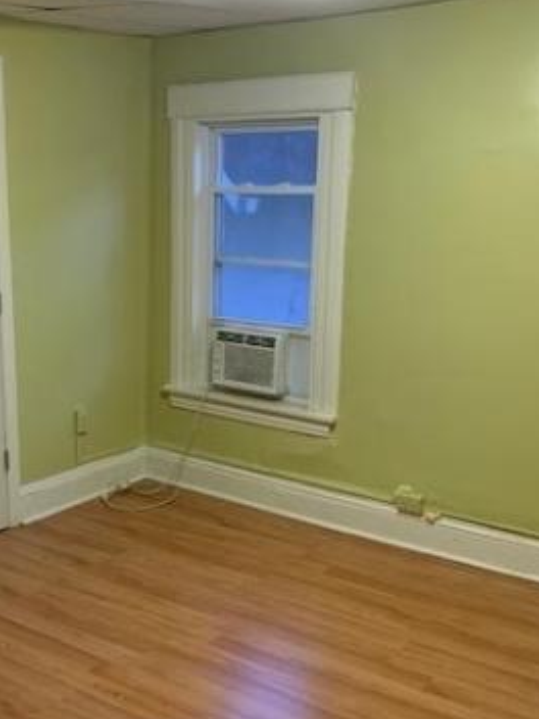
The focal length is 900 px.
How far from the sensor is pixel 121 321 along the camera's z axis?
188 inches

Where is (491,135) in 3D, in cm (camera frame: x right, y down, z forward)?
(88, -89, 378)

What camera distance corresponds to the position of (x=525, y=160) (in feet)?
12.2

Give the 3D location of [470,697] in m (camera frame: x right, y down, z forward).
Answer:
(0.67, 1.12, 2.96)

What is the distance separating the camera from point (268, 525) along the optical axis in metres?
4.42

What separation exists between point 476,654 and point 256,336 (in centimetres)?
195

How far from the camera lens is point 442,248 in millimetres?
3948

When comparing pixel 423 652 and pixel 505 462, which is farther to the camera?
pixel 505 462

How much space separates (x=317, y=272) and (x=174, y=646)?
1896mm

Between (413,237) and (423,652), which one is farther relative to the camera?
(413,237)

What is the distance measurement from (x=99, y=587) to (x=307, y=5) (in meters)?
2.52

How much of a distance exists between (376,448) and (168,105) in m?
2.01

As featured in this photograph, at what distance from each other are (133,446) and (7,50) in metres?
2.12

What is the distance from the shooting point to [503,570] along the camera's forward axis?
3.95 m

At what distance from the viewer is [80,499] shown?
15.2ft

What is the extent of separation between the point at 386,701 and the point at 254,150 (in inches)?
108

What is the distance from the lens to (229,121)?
14.7 feet

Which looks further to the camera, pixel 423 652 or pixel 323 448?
pixel 323 448

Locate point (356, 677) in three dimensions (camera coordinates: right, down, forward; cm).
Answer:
(30, 110, 306)

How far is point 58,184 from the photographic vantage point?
4.31 metres

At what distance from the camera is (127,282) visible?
4786 millimetres
